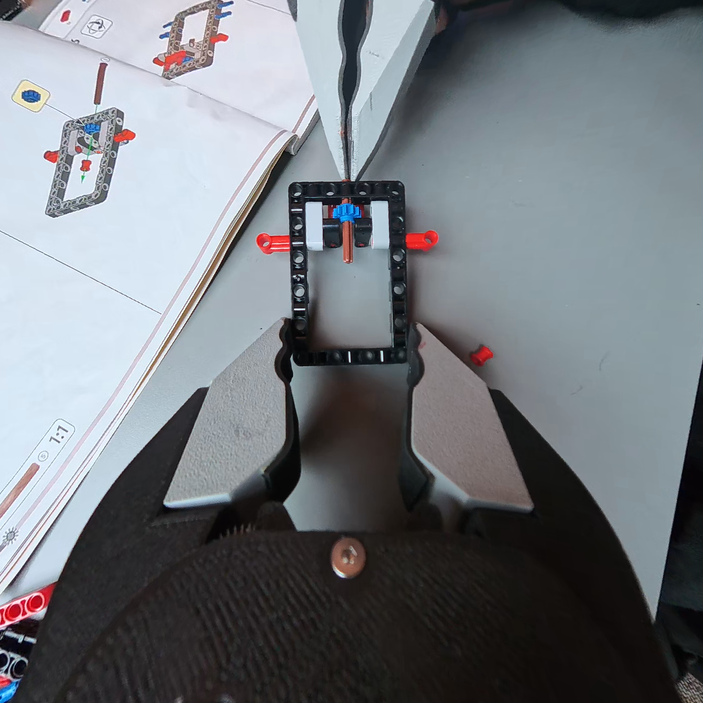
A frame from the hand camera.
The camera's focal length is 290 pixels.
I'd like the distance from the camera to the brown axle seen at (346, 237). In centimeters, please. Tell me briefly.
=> The brown axle seen at (346, 237) has a depth from the camera of 14.5 centimeters.
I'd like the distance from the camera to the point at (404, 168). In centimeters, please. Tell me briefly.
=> The z-distance from the camera to the point at (404, 168) is 17.6 centimeters.
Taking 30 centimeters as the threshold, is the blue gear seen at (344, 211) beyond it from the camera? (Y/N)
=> N
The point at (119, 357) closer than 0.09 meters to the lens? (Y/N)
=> N
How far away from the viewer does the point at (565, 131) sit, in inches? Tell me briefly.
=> The camera sees the point at (565, 131) at a depth of 7.3 inches.
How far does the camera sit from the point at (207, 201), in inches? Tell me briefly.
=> The point at (207, 201) is at a depth of 6.3 inches.
